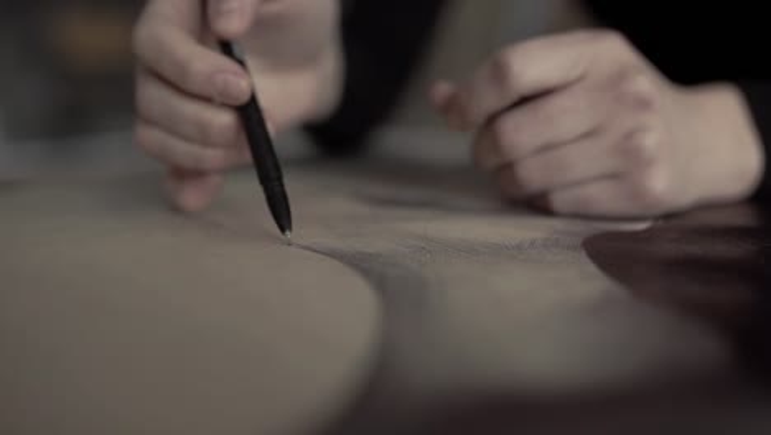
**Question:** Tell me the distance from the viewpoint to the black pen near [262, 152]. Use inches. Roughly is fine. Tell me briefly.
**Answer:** From the viewpoint of this photo, the black pen near [262, 152] is 24 in away.

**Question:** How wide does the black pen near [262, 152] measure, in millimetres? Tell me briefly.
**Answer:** A grasp on the black pen near [262, 152] requires a jaw opening of about 10 mm.

